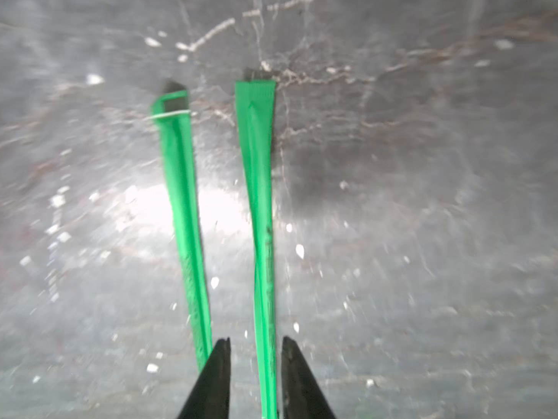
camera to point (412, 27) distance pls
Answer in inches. That's 3.5in.
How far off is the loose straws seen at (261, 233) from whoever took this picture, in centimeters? About 12.5cm from the camera.
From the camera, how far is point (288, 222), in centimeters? 12.5cm, roughly.
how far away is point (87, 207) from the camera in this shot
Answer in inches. The camera is 4.6in from point (87, 207).
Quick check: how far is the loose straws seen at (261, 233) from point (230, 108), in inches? Estimated: 2.2in.
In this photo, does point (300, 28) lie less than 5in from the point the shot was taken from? yep
